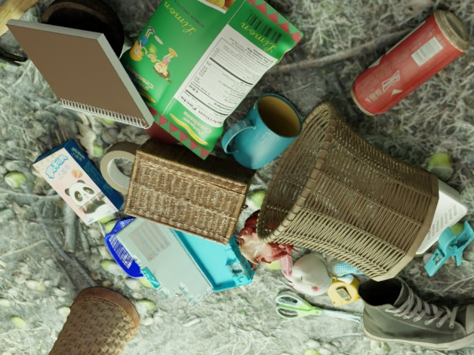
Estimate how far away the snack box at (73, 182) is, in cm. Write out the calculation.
Edges: (50, 150), (109, 216)
Physical span: about 16.2 cm
Span in the image = sqrt((109 - 50)^2 + (216 - 150)^2) = 89 px
Focal length: about 690 px
Distance from the camera = focal length * physical span / span in the image = 690 * 16.2 / 89 = 125.6 cm
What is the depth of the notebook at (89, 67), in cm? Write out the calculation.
Edges: (7, 22), (151, 125)
Physical span: about 26.8 cm
Span in the image = sqrt((151 - 7)^2 + (125 - 22)^2) = 177 px
Distance from the camera = focal length * physical span / span in the image = 690 * 26.8 / 177 = 104.5 cm
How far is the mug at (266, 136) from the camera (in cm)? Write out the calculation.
Edges: (235, 160), (292, 103)
Physical span: about 12.3 cm
Span in the image = sqrt((292 - 235)^2 + (160 - 103)^2) = 81 px
Distance from the camera = focal length * physical span / span in the image = 690 * 12.3 / 81 = 104.8 cm
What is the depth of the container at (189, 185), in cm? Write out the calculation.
Edges: (131, 171), (244, 205)
Physical span: about 19.3 cm
Span in the image = sqrt((244 - 131)^2 + (205 - 171)^2) = 118 px
Distance from the camera = focal length * physical span / span in the image = 690 * 19.3 / 118 = 112.9 cm
